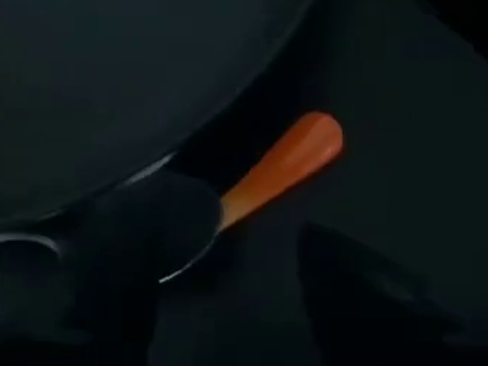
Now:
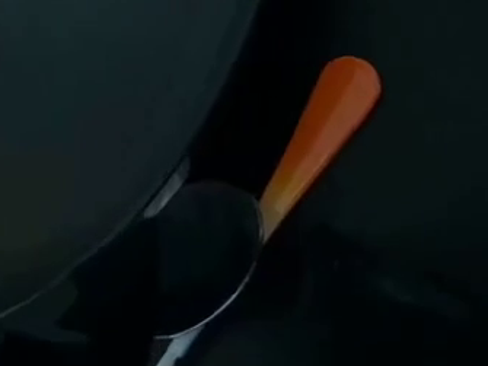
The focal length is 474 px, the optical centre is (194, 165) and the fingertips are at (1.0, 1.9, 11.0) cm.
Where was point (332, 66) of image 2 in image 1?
[307, 118]
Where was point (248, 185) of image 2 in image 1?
[214, 186]
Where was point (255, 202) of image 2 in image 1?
[218, 198]
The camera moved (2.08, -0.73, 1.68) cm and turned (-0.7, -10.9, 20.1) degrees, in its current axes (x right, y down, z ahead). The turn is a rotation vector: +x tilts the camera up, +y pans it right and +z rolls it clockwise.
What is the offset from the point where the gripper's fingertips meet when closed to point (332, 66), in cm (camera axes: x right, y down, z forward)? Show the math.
In image 1: (307, 118)
Lens distortion: small
Corrected for the turn = (307, 118) rotated by (0.7, 10.9, -20.1) degrees = (380, 54)
Parallax in x = 380 - 332 = 48 px
Pixels from centre = 380 - 194 = 186 px
Depth = (focal length * move right - pixels from centre * move ahead) / parallax = (474 * 2.08 - 186 * 1.68) / 48 = (985.92 - 312.48) / 48 = 673.44 / 48 = 14.0 cm
Right of the camera = (x - centre x) * depth / focal length = (332 - 194) * 14.0 / 474 = 4.1 cm
Down from the camera = (y - centre y) * depth / focal length = (66 - 165) * 14.0 / 474 = -2.9 cm
From the fingertips = (right, down, depth) - fingertips = (4.1, -2.9, 14.0) - (1.0, 1.9, 11.0) = (3.1, -4.8, 3.0) cm
If I closed now, would that point be between the fingertips? no
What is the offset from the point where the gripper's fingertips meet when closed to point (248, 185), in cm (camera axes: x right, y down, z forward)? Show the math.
In image 1: (214, 186)
Lens distortion: small
Corrected for the turn = (214, 186) rotated by (0.7, 10.9, -20.1) degrees = (310, 156)
Parallax in x = 310 - 248 = 62 px
Pixels from centre = 310 - 194 = 116 px
Depth = (focal length * move right - pixels from centre * move ahead) / parallax = (474 * 2.08 - 116 * 1.68) / 62 = (985.92 - 194.88) / 62 = 791.04 / 62 = 12.8 cm
Right of the camera = (x - centre x) * depth / focal length = (248 - 194) * 12.8 / 474 = 1.5 cm
Down from the camera = (y - centre y) * depth / focal length = (185 - 165) * 12.8 / 474 = 0.5 cm
From the fingertips = (right, down, depth) - fingertips = (1.5, 0.5, 12.8) - (1.0, 1.9, 11.0) = (0.5, -1.4, 1.8) cm
If I closed now, would that point be between the fingertips? no
